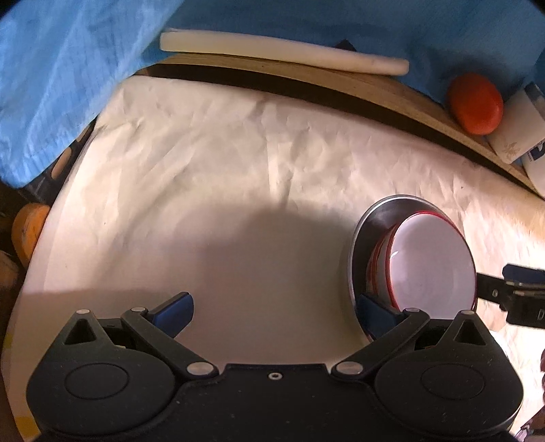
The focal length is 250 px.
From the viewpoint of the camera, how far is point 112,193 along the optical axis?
0.584ft

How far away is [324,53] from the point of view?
17.7 cm

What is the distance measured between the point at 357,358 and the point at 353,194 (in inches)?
7.21

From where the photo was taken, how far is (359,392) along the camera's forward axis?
0.166 feet

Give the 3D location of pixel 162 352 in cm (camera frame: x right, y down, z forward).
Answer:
(-3.4, 3.6, 6.6)

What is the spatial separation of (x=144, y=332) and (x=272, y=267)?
11.8 centimetres

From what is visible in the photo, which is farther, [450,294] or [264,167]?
[264,167]

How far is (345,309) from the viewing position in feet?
0.60

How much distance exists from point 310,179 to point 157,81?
17.8 cm

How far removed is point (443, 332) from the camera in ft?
0.26

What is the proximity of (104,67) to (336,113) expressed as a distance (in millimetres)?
228

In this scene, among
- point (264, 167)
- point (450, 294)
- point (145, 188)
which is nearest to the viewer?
point (450, 294)

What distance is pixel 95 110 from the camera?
0.469 ft

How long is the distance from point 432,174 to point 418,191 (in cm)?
4.3

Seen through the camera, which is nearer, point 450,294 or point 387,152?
point 450,294

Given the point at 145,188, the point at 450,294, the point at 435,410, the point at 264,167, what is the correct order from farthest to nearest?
the point at 264,167
the point at 145,188
the point at 450,294
the point at 435,410

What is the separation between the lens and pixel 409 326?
0.08 meters

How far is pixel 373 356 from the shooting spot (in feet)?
0.21

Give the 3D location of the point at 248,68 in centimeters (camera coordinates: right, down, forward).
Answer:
(-2.4, -14.7, 18.9)

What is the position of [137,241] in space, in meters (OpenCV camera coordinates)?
(-0.102, 0.005, 0.169)

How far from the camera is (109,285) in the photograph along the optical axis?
5.92 inches

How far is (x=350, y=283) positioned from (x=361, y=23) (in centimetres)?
25.9

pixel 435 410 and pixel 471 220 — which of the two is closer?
pixel 435 410
